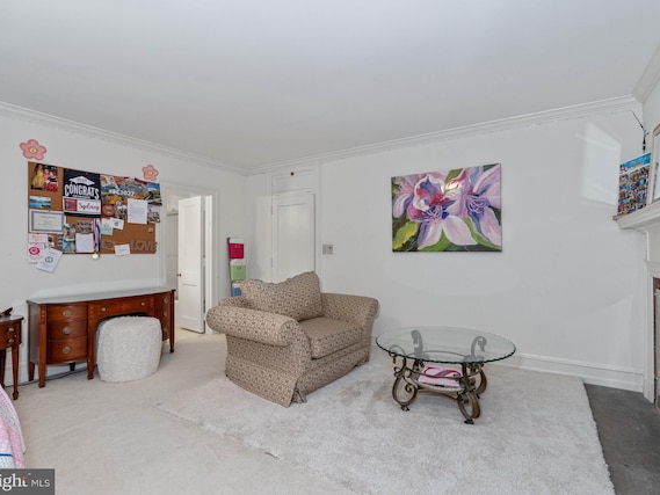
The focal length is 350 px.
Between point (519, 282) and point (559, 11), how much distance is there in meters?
2.38

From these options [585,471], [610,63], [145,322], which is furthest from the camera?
[145,322]

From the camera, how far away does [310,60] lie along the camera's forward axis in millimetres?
2405

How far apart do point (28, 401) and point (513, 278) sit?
4429mm

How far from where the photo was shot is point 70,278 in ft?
12.0

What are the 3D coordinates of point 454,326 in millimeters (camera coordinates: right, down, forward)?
(1376, 872, 3756)

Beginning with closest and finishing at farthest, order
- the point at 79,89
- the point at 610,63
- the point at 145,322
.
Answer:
the point at 610,63 < the point at 79,89 < the point at 145,322

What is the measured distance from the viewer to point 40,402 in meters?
2.87

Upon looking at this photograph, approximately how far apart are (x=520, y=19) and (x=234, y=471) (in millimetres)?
3002

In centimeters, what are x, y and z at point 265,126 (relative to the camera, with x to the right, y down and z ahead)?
(-68, -128, 369)

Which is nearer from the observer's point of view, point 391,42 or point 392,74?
point 391,42

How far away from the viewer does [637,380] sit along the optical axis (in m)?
2.87

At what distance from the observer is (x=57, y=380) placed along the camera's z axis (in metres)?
3.39

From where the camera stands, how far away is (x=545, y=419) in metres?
2.36

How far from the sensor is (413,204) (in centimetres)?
401

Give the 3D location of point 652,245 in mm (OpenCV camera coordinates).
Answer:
(2550, -18, 2612)

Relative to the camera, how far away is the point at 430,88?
2791 mm

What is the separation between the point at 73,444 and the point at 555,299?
398 centimetres

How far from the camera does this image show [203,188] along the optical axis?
490cm

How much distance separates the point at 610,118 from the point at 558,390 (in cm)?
244

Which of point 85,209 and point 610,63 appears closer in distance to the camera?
point 610,63

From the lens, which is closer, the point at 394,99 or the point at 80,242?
the point at 394,99

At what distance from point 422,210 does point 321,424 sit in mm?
2548
